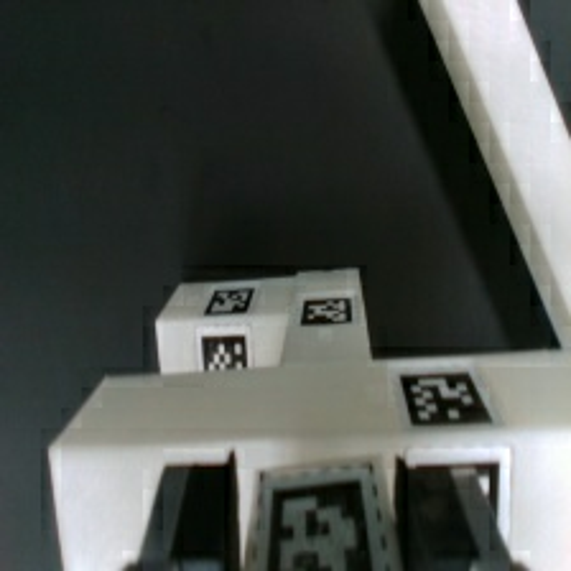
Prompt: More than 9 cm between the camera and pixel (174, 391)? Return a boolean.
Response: true

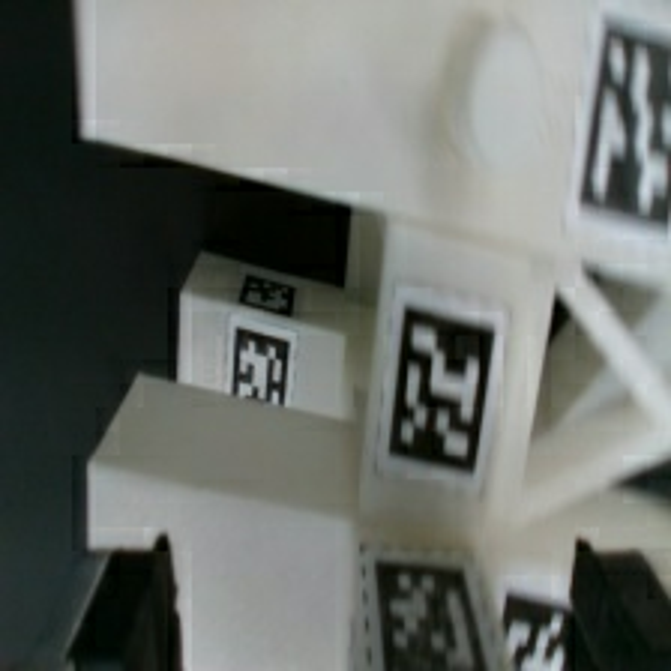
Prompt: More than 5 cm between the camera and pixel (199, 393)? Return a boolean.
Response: true

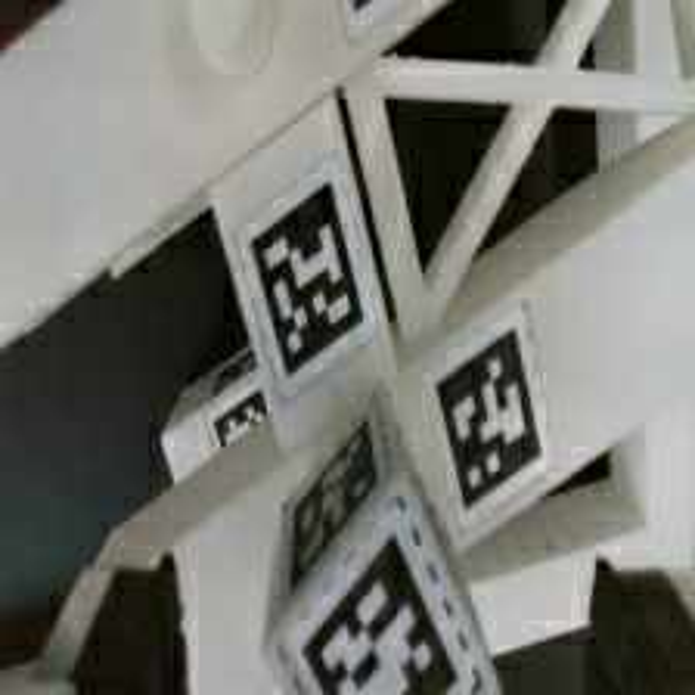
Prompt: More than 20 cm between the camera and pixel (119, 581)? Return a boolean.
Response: false

